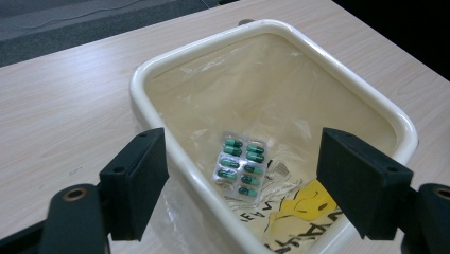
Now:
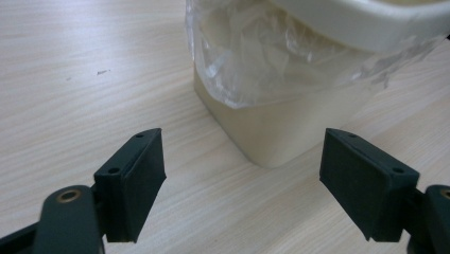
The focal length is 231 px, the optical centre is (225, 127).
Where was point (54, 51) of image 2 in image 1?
[24, 152]
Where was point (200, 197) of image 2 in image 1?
out of view
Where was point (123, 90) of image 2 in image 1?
hidden
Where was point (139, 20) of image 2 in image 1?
[107, 94]
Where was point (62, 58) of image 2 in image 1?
[32, 161]
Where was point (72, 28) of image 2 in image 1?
[39, 117]
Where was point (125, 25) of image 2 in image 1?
[93, 104]
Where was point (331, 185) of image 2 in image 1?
on the gripper
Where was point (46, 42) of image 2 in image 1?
[14, 142]
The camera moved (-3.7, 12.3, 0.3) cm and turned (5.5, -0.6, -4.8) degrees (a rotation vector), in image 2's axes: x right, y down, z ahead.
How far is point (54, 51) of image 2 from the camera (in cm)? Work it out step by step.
In image 1: (24, 152)
Lens distortion: small
Without the rotation = (24, 152) rotated by (-5.5, 0.6, 4.8) degrees = (24, 157)
Disparity in y = 157 - 51 = 106 px
Pixels from centre = 157 - 127 = 30 px
Depth = (focal length * move down - pixels from centre * move ahead) / disparity = (231 * 12.3 - 30 * 0.3) / 106 = (2841.3 - 9) / 106 = 2832.3 / 106 = 26.7 cm
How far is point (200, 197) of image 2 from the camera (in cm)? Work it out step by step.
In image 1: out of view, so can't triangulate
Depth ≈ 19.0 cm
